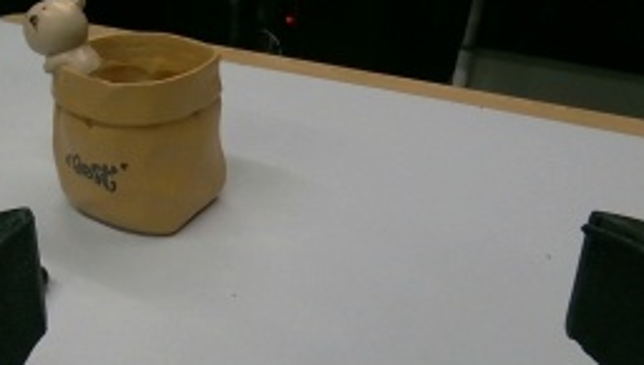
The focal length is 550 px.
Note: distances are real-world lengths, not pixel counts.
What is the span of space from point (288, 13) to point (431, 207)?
1860 mm

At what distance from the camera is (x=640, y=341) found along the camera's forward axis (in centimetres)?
8.1

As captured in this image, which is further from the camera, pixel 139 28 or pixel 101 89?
pixel 139 28

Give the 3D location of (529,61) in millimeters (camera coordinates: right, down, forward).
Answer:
(561, -329, 1588)

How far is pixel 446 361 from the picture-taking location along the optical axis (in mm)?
201

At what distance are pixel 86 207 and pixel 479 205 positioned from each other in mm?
200

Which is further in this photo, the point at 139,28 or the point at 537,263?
the point at 139,28

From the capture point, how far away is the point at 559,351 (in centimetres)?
21.0

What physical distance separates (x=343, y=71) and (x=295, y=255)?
330mm

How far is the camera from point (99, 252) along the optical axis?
239mm

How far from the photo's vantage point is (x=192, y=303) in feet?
0.71

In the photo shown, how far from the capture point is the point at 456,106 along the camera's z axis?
419mm

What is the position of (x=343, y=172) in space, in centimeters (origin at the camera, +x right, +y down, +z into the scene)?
(1.1, -0.6, 32.1)

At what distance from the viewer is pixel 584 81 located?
155.4 cm

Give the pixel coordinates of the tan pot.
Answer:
[139, 137]

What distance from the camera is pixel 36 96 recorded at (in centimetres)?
39.4

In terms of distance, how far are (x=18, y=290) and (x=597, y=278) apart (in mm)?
88

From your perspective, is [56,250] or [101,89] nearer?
[101,89]

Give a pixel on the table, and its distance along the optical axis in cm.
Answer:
(378, 310), 22.2 cm
